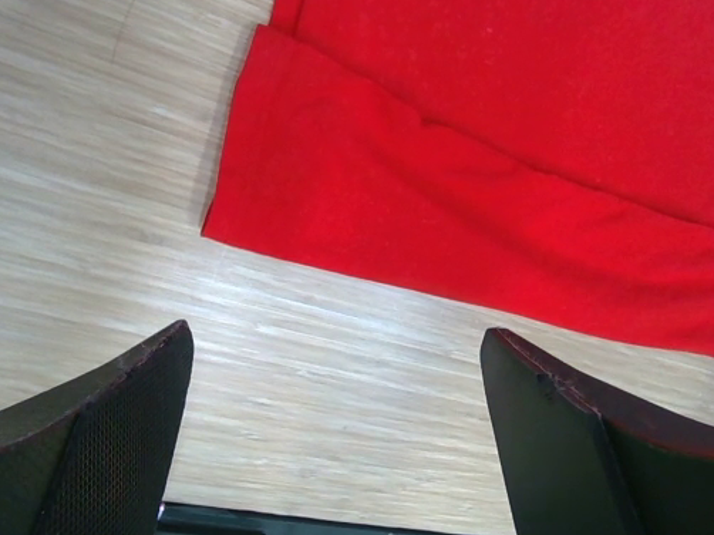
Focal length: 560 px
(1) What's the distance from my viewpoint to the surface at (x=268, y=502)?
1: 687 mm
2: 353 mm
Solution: 2
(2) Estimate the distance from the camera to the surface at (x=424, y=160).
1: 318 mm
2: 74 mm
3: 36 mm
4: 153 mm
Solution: 1
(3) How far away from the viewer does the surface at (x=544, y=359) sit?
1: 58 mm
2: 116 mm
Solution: 2
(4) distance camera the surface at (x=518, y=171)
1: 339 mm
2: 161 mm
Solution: 1
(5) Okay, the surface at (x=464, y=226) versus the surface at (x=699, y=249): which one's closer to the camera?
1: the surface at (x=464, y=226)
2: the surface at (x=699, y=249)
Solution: 1
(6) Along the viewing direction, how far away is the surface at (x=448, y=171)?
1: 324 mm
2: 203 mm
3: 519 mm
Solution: 1
